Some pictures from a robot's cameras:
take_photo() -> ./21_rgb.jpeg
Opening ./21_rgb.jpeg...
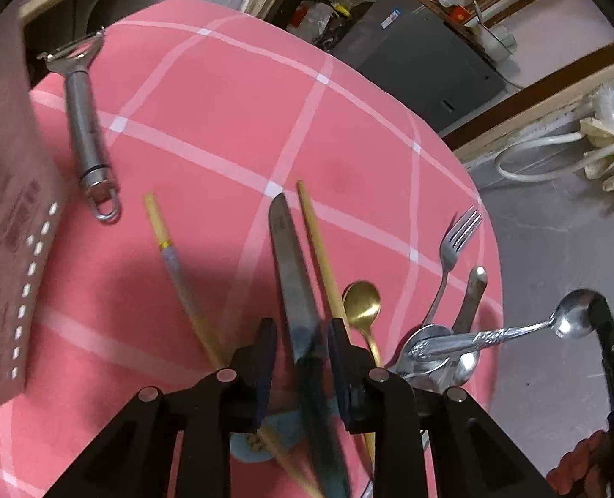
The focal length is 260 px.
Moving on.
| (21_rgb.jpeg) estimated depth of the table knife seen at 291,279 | 12 cm |
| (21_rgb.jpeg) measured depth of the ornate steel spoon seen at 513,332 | 13 cm |
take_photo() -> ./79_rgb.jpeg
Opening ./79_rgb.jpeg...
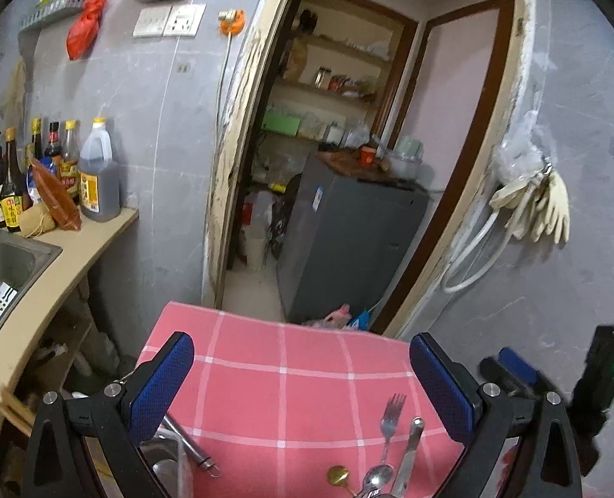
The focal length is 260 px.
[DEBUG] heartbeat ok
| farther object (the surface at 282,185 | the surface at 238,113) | The surface at 282,185 |
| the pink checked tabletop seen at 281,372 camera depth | 33 cm |
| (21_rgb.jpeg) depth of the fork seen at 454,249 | 19 cm |
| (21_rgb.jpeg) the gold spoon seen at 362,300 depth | 14 cm |
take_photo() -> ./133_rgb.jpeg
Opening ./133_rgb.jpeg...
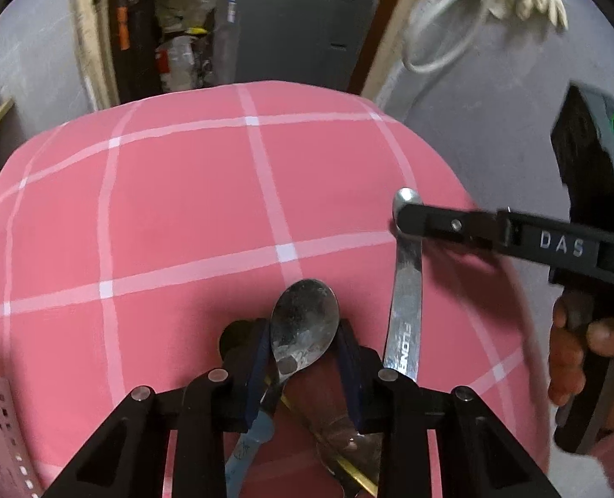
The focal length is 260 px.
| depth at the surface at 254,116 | 18 cm |
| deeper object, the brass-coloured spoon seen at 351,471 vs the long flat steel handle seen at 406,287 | The long flat steel handle |
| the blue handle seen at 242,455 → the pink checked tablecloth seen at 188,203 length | 14 cm |
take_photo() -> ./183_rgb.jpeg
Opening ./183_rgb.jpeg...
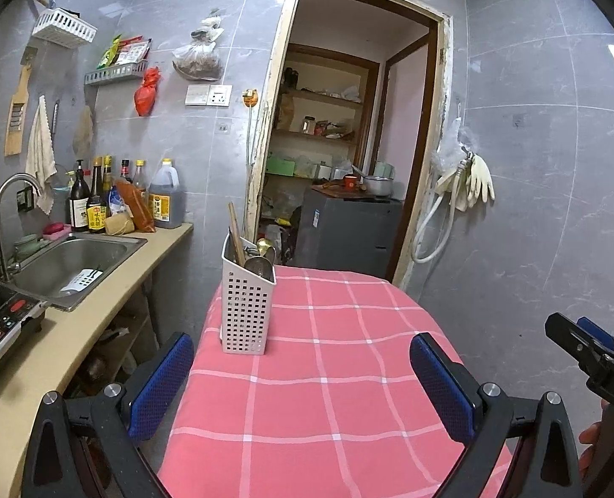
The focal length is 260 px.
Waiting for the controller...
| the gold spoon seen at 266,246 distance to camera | 43 cm |
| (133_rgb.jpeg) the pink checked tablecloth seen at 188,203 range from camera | 14 cm |
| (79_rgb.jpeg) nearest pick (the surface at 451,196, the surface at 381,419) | The surface at 381,419 |
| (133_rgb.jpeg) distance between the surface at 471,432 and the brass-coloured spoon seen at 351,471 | 7 cm |
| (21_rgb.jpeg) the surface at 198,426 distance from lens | 5 cm |
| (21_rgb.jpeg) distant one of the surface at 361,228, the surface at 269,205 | The surface at 361,228 |
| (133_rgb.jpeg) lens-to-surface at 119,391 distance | 9 cm |
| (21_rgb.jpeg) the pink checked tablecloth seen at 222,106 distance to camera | 13 cm |
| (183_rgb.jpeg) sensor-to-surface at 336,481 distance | 19 cm |
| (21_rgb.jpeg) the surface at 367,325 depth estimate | 14 cm |
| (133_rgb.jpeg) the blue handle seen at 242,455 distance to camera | 9 cm |
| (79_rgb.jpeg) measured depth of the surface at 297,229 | 138 cm |
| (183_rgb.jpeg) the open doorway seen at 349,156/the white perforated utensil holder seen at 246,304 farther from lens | The open doorway |
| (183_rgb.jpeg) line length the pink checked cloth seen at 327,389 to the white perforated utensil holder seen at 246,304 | 17 cm |
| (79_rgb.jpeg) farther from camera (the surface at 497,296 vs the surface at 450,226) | The surface at 450,226 |
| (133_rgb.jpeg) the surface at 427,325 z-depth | 13 cm |
